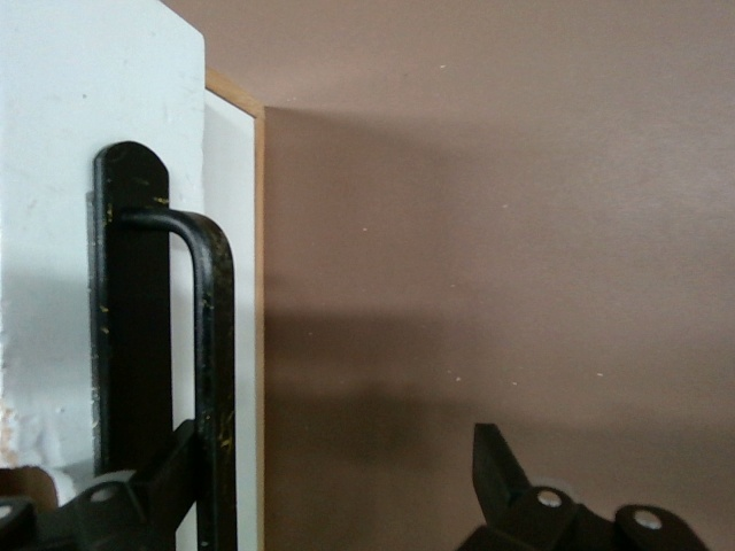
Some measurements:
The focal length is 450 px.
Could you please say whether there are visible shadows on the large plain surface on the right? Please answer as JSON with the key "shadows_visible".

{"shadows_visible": true}

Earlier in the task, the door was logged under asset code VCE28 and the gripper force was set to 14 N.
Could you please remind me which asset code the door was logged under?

VCE28

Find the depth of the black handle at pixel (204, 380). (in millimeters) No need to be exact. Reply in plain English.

The estimated depth of the black handle at pixel (204, 380) from the camera is 132 mm.

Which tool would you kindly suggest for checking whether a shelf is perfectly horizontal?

A spirit level

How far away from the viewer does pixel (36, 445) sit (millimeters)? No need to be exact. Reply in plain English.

The distance between the lens and pixel (36, 445) is 124 mm.

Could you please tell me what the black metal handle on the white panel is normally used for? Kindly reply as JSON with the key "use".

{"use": "gripping to pull or push something open or closed"}

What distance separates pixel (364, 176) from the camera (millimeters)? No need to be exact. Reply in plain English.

Pixel (364, 176) appears at a camera distance of 282 mm.

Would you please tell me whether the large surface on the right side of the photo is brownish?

Yes, the large surface on the right is brownish.

